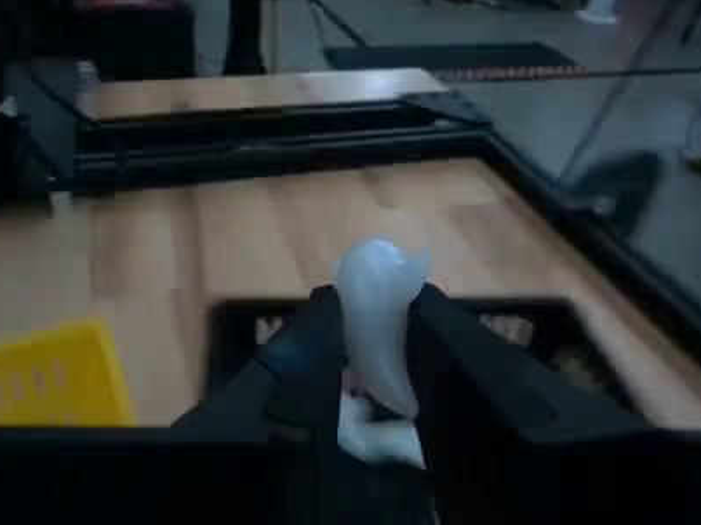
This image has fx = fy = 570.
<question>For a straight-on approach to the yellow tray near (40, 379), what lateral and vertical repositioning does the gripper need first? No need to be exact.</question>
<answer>left by 4 inches, then down by 3 inches</answer>
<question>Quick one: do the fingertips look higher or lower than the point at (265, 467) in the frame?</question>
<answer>higher</answer>
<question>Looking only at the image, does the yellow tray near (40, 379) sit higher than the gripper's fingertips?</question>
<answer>no</answer>
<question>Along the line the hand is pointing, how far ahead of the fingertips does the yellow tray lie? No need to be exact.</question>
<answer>3 inches</answer>
